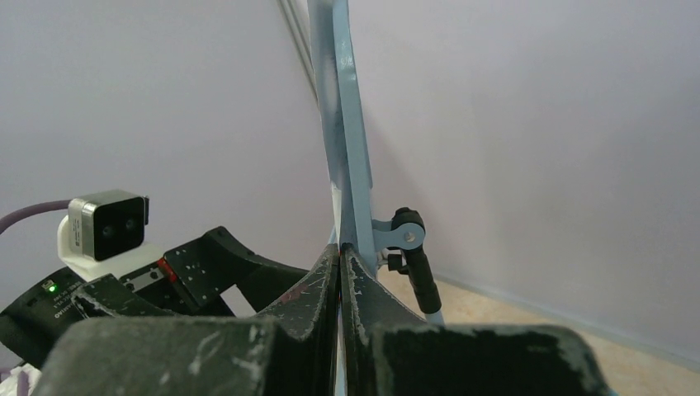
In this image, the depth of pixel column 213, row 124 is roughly 0.822 meters.
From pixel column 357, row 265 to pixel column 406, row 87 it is 0.750 meters.
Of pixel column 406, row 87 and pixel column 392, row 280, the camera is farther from pixel column 392, row 280.
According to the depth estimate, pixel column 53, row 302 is 0.256 meters from the camera.
